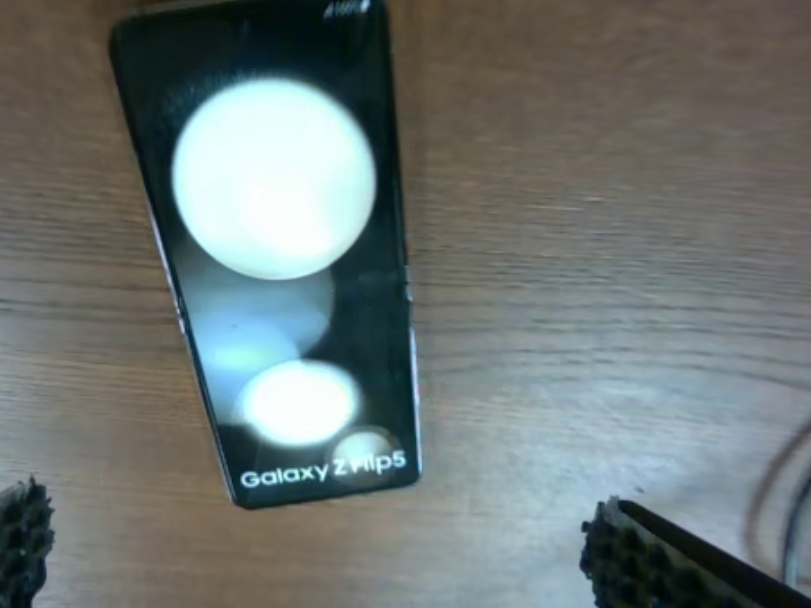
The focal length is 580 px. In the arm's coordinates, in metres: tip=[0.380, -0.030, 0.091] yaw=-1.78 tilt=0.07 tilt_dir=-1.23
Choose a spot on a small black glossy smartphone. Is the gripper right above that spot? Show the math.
Small black glossy smartphone: pixel (252, 76)
Spot straight below the gripper: (311, 311)
Error right in the image ≈ -0.015 m
Error up in the image ≈ 0.066 m
Image right, in the arm's axes = (cos(yaw), sin(yaw)) = (cos(-1.78), sin(-1.78)) = (-0.208, -0.978)
Image up, in the arm's axes = (-sin(yaw), cos(yaw)) = (0.978, -0.208)
Move = error right · image right + error up · image up = -0.015 · (-0.208, -0.978) + 0.066 · (0.978, -0.208) = (0.068, 0.001) m
Goal = tip + move = (0.380, -0.030) + (0.068, 0.001) = (0.448, -0.029) m
Distance to move = √(0.068² + 0.001²) = 0.068 m
Lined up (within 0.02 m)? 0.068 ≥ 0.02, so no
